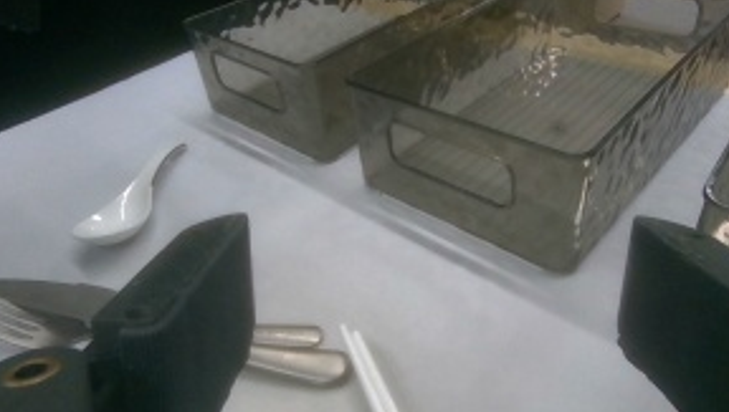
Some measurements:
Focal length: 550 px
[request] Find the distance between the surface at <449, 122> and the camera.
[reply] 0.277 m.
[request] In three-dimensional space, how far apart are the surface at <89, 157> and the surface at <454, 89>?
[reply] 0.291 m.
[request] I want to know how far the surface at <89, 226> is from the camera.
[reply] 0.367 m.
